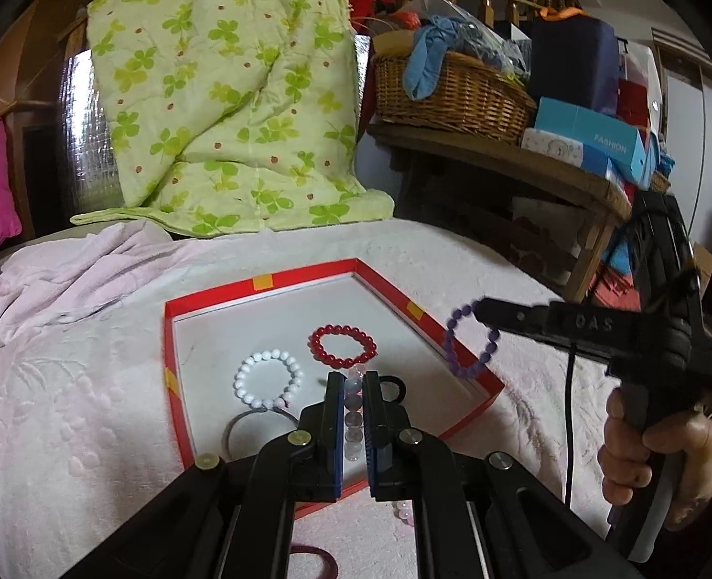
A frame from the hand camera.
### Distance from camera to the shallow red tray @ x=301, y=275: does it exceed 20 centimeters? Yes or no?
yes

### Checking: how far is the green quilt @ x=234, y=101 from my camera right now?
Its depth is about 63.6 centimeters.

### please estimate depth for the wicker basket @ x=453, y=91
It's 56.4 centimeters away.

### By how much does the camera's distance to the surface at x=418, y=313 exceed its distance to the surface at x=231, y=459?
Around 15.1 centimeters deeper.

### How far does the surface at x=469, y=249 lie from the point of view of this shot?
About 61.4 centimeters.

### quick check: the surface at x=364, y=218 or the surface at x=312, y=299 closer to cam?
the surface at x=312, y=299

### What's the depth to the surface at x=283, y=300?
It's about 35.3 centimeters away.

